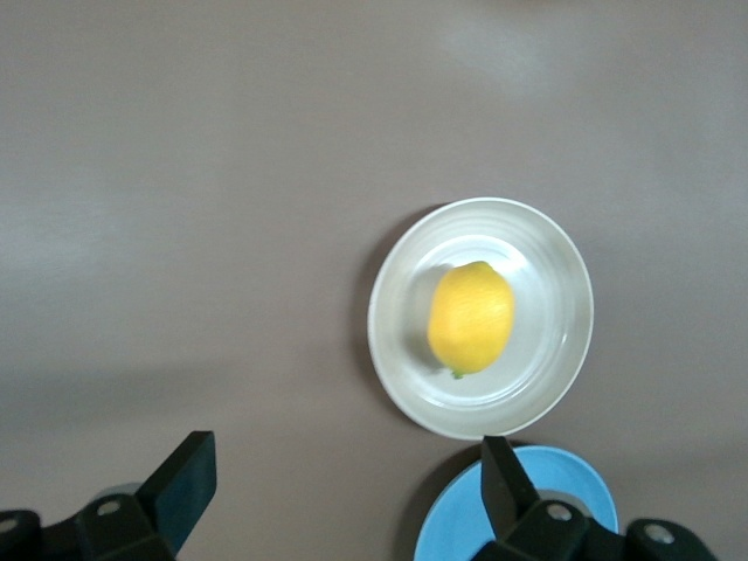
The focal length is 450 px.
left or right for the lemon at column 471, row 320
right
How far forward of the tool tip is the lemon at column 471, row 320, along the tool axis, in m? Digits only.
0.157
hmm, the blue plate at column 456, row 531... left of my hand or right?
right
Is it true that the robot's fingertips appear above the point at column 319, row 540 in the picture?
yes
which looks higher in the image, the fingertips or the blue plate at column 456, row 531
the fingertips
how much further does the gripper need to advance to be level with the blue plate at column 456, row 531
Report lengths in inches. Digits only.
8.3
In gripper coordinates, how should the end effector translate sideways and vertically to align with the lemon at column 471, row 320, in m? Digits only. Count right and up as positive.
[0.076, 0.024]
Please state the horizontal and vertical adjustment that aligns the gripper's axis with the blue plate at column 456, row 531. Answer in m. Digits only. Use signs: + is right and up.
[0.078, -0.169]
